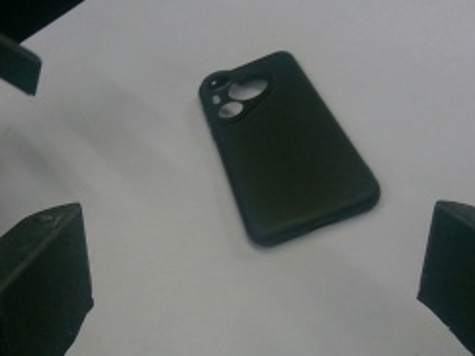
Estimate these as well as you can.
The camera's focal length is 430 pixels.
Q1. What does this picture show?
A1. A dark phone case with camera cut-outs lies on a plain pale surface, with dark gripper parts visible at the edges of the view.

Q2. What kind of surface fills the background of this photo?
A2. A plain, pale grey or white surface

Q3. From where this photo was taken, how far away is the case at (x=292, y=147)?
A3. Approx. 26.4 cm.

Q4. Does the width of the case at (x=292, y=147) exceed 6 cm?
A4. Yep.

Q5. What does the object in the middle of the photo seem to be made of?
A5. Plastic or a rubbery material

